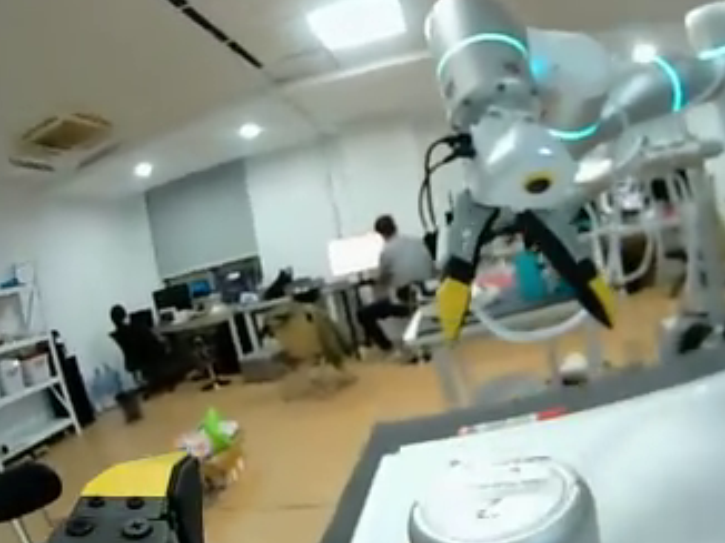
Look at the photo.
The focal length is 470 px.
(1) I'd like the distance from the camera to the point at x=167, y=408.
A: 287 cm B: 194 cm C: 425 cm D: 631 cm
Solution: C
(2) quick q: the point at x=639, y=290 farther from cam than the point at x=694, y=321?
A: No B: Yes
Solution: B
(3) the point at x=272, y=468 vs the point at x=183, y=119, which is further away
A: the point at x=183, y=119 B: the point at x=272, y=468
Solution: A
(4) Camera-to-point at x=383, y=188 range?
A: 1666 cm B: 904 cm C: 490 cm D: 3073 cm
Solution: C
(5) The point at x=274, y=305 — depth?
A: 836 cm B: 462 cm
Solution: B
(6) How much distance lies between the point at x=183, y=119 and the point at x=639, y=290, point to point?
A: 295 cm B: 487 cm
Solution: B
